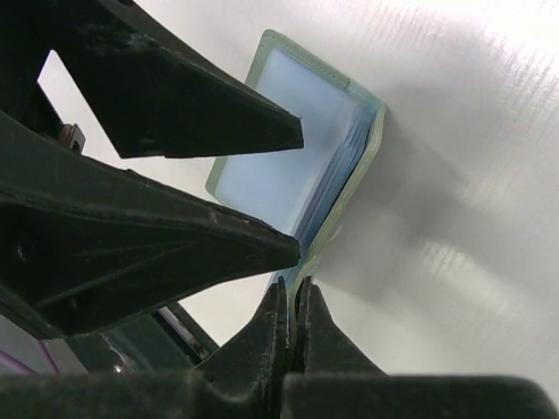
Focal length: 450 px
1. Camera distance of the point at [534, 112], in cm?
16.5
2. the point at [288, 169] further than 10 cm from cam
Yes.
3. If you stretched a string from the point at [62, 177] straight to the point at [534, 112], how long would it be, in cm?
16.2
